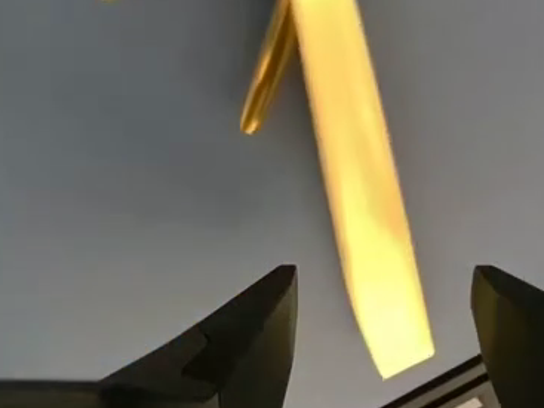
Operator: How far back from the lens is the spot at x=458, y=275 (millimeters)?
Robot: It's about 147 millimeters away.
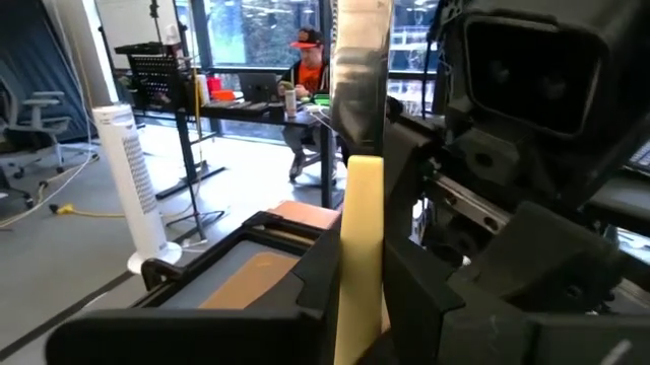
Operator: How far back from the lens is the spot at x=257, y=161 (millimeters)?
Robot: It's about 3374 millimeters away.
